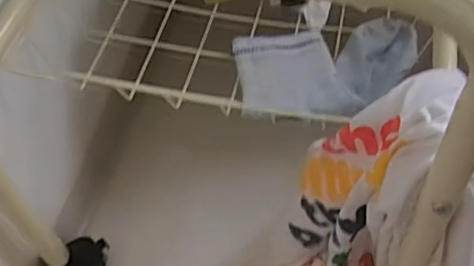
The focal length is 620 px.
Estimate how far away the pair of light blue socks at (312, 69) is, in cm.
50.4
